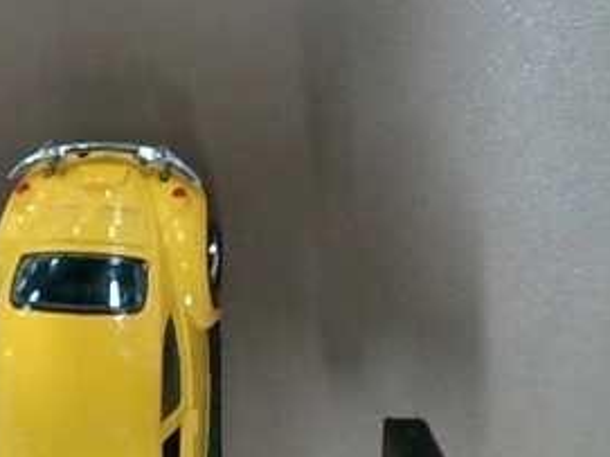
### What is the distance between the camera and the spot at (347, 246)? A rough figure will do. Say it as you would aloud.
nineteen centimetres

### Locate the car with one point.
(102, 386)

